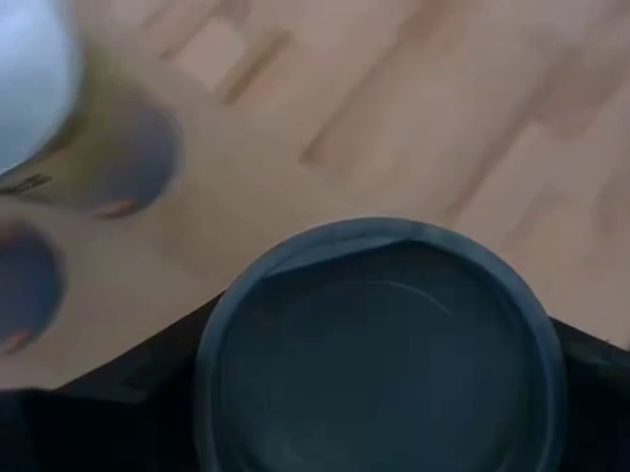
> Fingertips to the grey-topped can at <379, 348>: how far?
roughly 0.6 inches
